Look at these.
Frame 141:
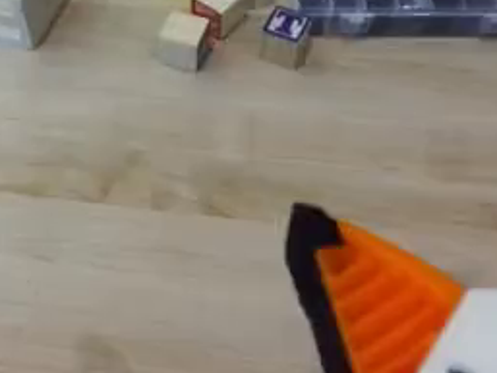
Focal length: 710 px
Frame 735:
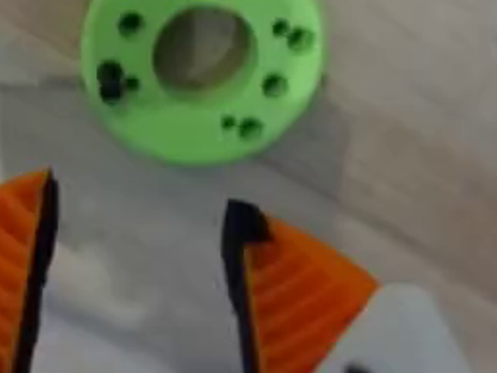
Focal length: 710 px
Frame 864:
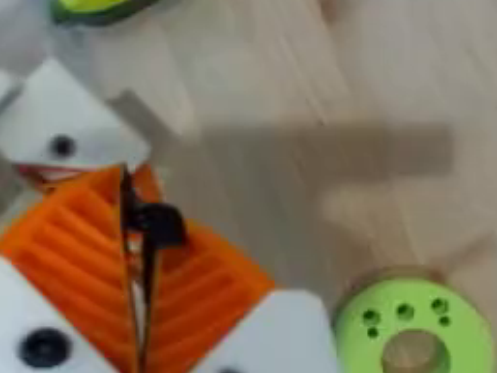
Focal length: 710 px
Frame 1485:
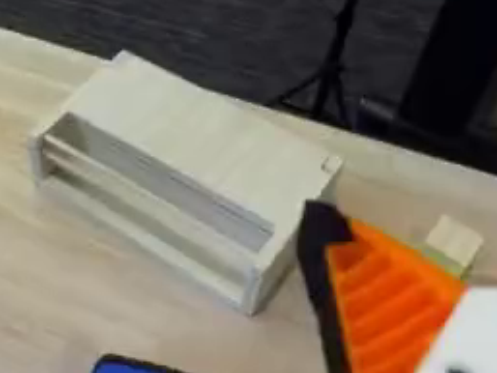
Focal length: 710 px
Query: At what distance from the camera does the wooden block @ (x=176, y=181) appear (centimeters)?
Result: The distance between the lens and the wooden block @ (x=176, y=181) is 46.5 cm.
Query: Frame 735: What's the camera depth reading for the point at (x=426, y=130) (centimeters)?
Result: The estimated depth of the point at (x=426, y=130) from the camera is 30.5 cm.
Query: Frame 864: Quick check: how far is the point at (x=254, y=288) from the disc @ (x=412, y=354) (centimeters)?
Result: The direct distance between the point at (x=254, y=288) and the disc @ (x=412, y=354) works out to 30.3 cm.
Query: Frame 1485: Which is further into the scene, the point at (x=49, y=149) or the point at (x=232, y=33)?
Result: Between the point at (x=49, y=149) and the point at (x=232, y=33), the object deeper in the scene is the point at (x=232, y=33).
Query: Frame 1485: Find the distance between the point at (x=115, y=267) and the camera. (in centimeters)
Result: The distance from the camera to the point at (x=115, y=267) is 46.8 cm.
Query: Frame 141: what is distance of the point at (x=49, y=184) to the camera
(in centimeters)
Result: From where the picture was taken, the point at (x=49, y=184) is about 47.4 cm away.
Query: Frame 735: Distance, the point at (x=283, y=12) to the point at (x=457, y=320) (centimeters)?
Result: Going straight from the point at (x=283, y=12) to the point at (x=457, y=320) covers 17.9 cm.
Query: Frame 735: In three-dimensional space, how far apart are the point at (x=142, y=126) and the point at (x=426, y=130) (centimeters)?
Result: As the crow flies, the point at (x=142, y=126) to the point at (x=426, y=130) is 11.9 cm.
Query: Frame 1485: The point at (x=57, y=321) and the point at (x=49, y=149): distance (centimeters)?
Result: The point at (x=57, y=321) and the point at (x=49, y=149) sit about 11.8 cm from each other.
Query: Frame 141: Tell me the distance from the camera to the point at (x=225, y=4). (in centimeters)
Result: The picture puts the point at (x=225, y=4) at a depth of 52.9 cm.
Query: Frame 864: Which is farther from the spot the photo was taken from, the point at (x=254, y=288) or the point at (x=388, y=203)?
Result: For the point at (x=254, y=288) versus the point at (x=388, y=203), the deeper object is the point at (x=388, y=203).
